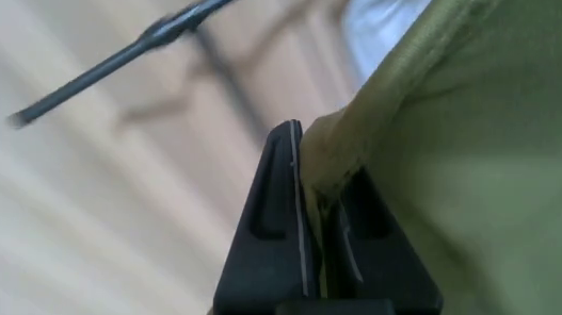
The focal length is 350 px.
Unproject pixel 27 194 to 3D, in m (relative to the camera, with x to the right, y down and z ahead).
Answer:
(-0.558, 0.081, 0.764)

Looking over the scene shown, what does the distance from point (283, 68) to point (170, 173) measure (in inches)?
13.54

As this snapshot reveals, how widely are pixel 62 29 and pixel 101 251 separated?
56.9 cm

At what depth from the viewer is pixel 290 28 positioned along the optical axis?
677 millimetres

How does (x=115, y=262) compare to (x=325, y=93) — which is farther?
(x=115, y=262)

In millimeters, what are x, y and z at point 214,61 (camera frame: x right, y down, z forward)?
(-135, -196, 700)

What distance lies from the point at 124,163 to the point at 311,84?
0.460 m

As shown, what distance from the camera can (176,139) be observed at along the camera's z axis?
781mm

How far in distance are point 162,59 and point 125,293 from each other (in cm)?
71.3

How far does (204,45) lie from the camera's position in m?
0.675

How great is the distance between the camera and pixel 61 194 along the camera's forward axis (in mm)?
773

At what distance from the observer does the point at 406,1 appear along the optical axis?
1.963ft

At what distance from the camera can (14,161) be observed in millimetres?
713

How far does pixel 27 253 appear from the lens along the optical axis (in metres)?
0.861

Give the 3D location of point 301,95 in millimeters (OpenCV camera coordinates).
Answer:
(43, -142, 786)

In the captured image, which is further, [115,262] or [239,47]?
[115,262]

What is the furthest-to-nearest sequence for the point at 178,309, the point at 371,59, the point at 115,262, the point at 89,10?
the point at 178,309, the point at 115,262, the point at 371,59, the point at 89,10

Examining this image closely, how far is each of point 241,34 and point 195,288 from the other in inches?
30.39

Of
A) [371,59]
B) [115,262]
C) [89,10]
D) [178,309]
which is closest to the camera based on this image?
[89,10]

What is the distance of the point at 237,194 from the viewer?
936mm

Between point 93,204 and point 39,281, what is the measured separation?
32.0 centimetres

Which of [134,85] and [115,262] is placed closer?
[134,85]

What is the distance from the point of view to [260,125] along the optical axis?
2.699ft
